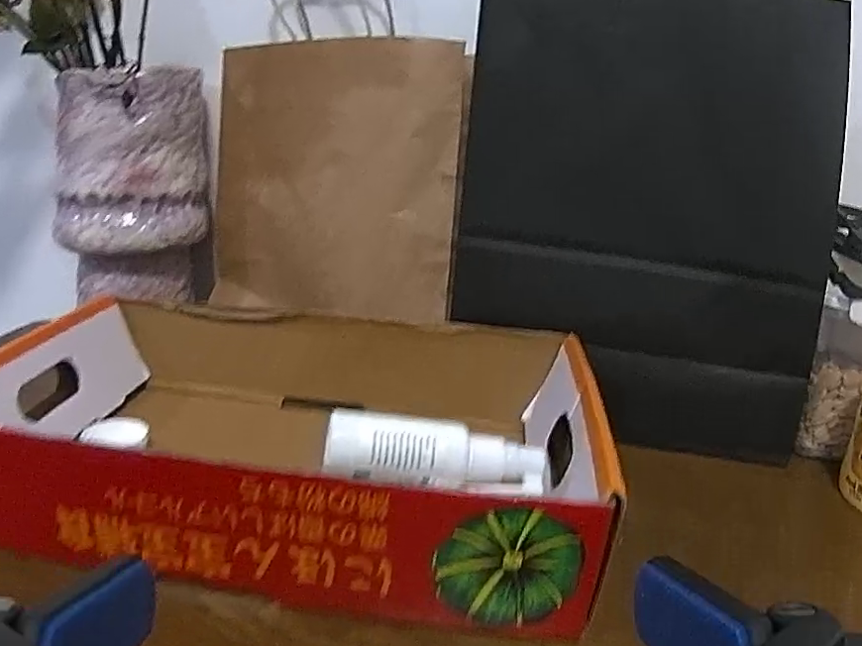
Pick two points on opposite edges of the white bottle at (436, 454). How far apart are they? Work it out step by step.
Actual span ≈ 10.0 cm
Endpoints: (325, 441), (547, 467)
Span in the image = √((547 - 325)² + (467 - 441)²) = 224 px
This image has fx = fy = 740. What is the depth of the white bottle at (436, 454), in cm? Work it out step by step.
Distance from the camera = focal length · actual span / span in the image = 740 · 10.0 / 224 = 33.0 cm
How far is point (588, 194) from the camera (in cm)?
45.5
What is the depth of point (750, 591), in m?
0.329
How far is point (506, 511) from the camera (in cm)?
27.2
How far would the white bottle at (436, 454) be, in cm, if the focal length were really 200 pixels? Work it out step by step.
Distance from the camera = focal length · actual span / span in the image = 200 · 10.0 / 224 = 8.9 cm
